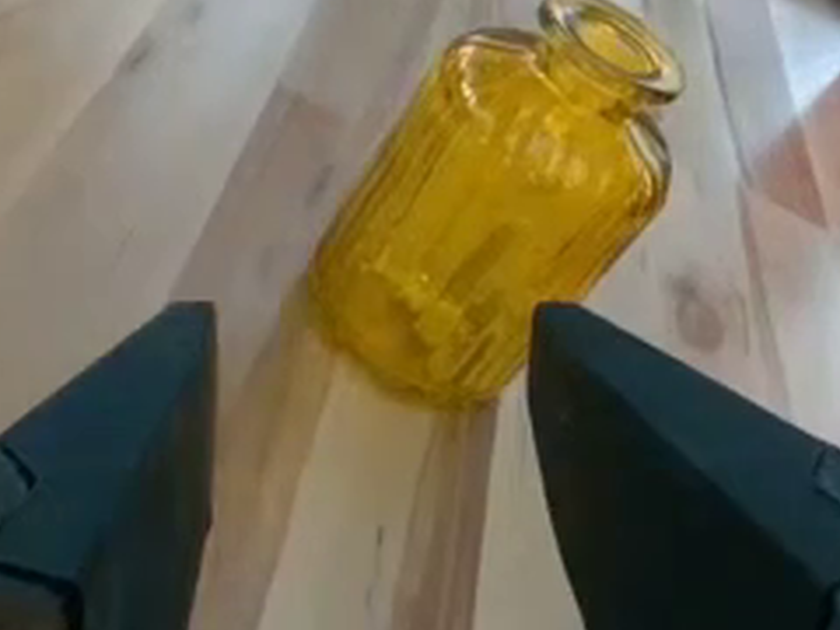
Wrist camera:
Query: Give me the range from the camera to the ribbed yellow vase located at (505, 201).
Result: Its depth is about 25.0 cm.
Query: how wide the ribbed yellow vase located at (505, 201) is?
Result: Something like 6.0 cm.
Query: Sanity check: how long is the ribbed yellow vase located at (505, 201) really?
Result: Roughly 10.5 cm.
